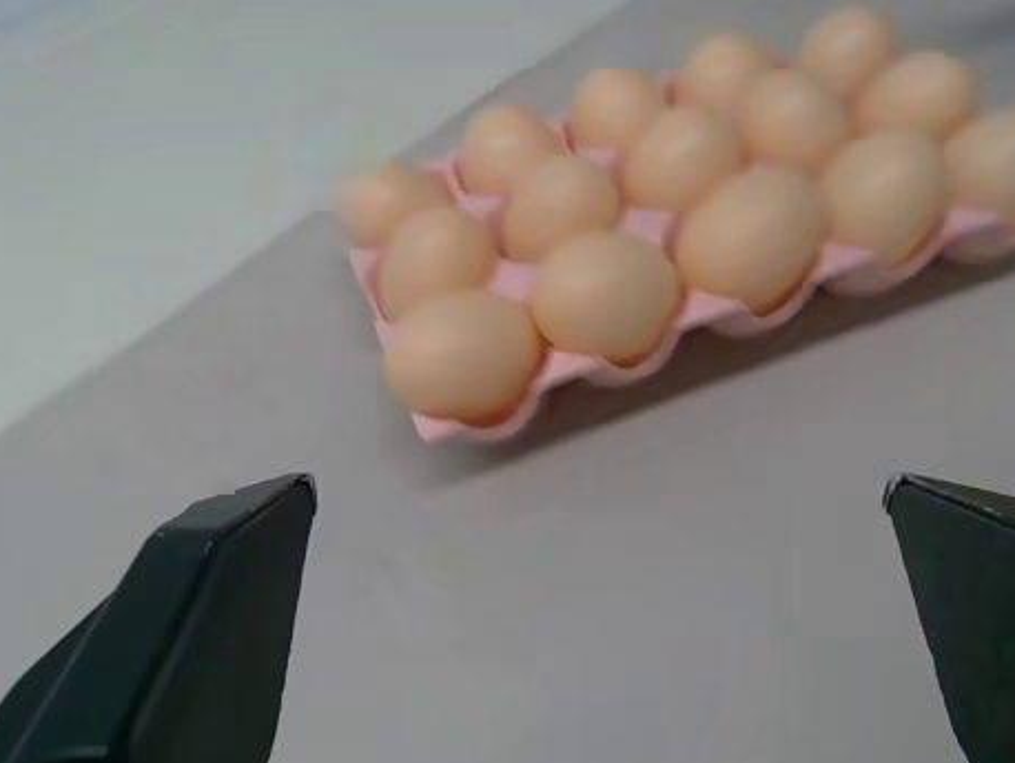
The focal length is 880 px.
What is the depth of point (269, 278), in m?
0.352
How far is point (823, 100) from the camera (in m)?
0.292
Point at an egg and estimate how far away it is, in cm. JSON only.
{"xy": [603, 298], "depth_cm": 24.7}
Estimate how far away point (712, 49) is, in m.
0.326
